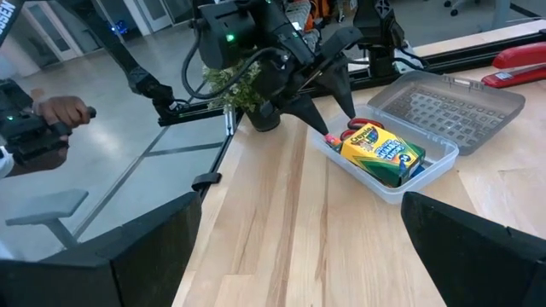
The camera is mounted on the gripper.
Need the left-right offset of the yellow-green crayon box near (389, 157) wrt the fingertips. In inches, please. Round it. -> Right by 6 inches
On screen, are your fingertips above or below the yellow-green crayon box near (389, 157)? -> Below
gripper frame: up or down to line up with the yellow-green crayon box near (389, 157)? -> Down
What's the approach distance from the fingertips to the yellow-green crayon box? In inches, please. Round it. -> 11 inches
